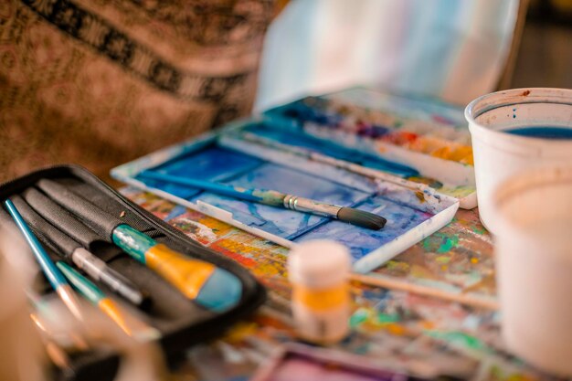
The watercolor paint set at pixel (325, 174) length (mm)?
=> approx. 248mm
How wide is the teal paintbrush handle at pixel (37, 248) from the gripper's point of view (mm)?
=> approx. 6mm
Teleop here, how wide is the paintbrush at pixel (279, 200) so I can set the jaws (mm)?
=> approx. 8mm
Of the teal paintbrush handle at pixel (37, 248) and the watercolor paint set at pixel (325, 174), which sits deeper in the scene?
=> the watercolor paint set
